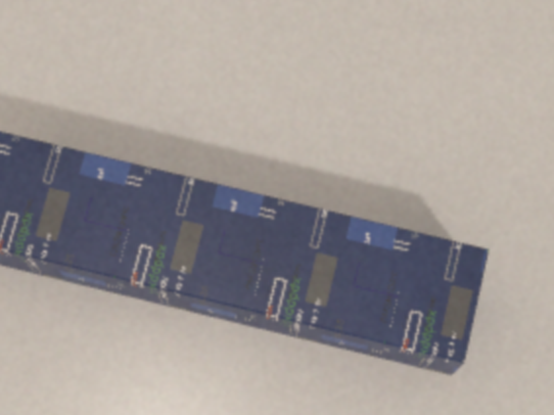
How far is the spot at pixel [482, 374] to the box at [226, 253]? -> 4.6 inches
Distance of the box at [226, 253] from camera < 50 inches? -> Yes
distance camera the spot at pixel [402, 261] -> 21.1 inches
